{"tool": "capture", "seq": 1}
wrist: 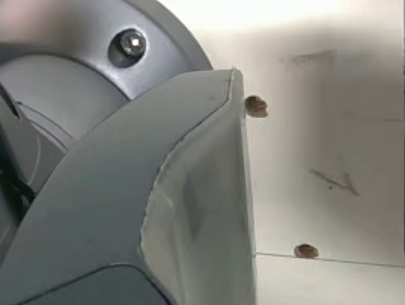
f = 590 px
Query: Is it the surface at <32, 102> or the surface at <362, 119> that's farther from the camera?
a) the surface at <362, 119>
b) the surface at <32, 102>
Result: a)
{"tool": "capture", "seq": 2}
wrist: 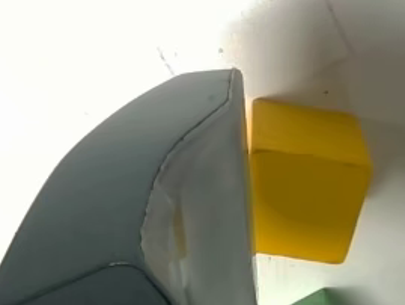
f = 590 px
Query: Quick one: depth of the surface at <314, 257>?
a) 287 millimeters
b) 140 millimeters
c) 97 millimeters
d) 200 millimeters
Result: d)
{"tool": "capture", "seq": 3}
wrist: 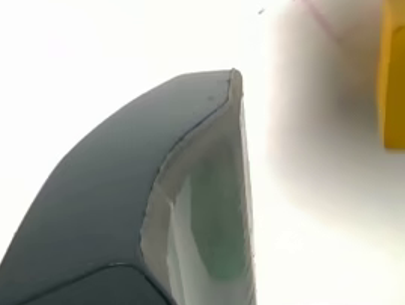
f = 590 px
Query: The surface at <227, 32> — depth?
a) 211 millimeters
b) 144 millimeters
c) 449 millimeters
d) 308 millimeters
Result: a)
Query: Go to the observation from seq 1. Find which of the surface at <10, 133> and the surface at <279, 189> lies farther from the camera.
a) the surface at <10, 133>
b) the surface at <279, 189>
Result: b)
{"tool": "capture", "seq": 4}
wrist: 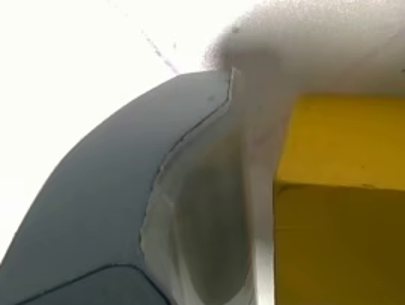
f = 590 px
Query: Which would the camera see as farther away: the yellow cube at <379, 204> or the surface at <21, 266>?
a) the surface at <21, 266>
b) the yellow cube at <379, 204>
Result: b)
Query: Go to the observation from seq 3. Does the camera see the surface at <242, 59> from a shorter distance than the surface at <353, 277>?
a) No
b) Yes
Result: b)
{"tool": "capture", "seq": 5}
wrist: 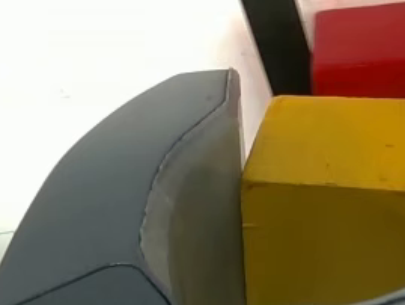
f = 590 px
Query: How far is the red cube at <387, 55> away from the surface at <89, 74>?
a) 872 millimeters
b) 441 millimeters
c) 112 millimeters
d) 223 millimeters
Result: c)
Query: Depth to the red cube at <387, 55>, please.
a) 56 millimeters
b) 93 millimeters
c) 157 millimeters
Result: c)
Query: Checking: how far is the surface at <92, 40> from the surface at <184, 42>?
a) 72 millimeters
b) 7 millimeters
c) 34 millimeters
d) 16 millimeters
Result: c)
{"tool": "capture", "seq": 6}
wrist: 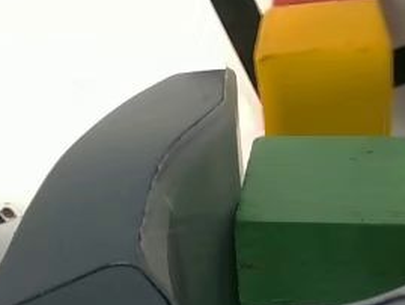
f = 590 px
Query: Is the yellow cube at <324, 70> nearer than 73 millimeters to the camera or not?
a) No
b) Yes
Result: a)
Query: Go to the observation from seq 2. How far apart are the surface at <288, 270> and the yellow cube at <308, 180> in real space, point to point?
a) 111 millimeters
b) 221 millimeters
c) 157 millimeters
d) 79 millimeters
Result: d)
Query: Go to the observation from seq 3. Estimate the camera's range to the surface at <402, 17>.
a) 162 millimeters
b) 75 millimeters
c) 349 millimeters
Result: a)
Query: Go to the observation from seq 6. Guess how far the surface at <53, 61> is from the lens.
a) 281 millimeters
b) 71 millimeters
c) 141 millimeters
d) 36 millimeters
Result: a)
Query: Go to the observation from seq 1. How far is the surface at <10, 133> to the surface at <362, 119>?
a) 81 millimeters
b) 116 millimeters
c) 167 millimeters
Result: b)
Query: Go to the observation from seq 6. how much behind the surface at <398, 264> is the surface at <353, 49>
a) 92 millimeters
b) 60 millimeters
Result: b)
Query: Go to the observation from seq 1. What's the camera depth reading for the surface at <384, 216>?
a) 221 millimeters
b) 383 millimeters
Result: a)
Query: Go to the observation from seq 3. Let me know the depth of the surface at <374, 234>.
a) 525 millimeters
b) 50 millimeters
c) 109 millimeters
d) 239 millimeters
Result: d)
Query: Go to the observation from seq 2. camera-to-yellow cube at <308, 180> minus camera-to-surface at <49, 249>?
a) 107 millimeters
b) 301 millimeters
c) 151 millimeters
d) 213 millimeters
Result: a)
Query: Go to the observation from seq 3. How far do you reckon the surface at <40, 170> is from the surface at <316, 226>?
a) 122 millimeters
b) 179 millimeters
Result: a)
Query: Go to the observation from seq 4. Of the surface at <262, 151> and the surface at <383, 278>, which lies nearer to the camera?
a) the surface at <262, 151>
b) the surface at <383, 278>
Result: b)
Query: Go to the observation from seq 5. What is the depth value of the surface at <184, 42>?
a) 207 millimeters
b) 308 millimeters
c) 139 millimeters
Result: a)
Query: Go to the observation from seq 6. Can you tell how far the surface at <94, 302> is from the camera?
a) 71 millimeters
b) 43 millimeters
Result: a)
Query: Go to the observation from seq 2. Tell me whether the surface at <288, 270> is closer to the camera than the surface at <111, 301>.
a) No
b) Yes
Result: a)
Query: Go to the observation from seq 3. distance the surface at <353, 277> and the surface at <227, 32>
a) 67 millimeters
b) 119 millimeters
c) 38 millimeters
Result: b)
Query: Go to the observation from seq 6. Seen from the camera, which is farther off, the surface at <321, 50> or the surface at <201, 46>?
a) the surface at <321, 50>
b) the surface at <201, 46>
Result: b)
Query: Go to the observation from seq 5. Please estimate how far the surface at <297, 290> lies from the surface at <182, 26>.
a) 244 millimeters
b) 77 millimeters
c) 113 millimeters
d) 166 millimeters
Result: c)
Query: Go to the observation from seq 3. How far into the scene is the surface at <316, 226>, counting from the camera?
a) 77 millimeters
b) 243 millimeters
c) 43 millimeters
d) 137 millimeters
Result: b)
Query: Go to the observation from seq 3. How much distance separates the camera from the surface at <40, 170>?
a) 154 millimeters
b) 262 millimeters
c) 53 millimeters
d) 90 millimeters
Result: b)
